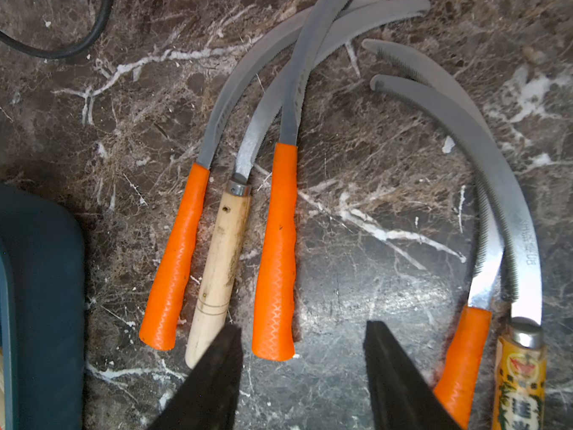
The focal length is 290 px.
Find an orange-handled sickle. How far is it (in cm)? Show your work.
Location: (164, 303)
Edge pixels: (154, 348), (193, 164)
Apparent size = √((193 - 154)² + (348 - 164)²) = 188 px
True size ≈ 14.4 cm
Depth = focal length × true size / apparent size = 290 × 14.4 / 188 = 22.2 cm
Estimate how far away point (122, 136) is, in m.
0.248
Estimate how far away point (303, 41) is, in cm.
18.7
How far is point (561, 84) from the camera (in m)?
0.154
